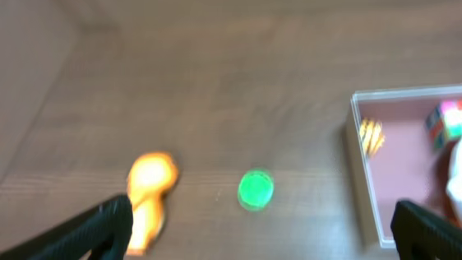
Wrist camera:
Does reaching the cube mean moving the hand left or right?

right

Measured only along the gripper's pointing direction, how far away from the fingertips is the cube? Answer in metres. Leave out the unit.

0.265

